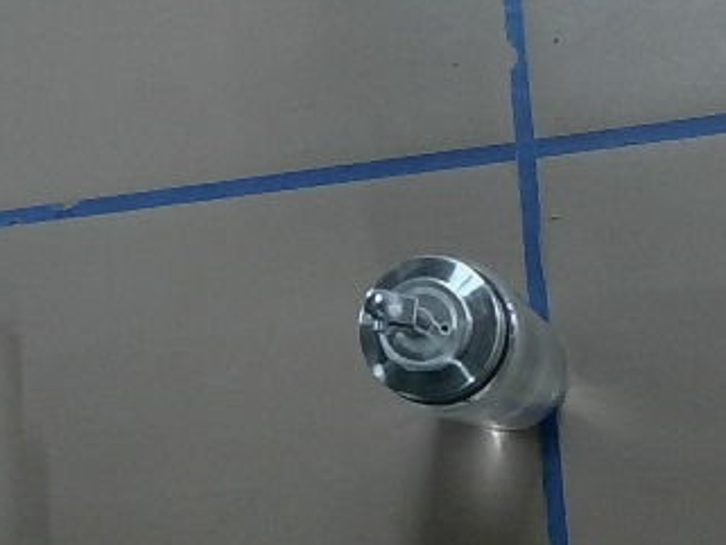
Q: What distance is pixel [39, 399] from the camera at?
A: It's 23.2 inches away.
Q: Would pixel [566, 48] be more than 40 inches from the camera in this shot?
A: No
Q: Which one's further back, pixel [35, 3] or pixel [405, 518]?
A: Pixel [35, 3] sits farther back.
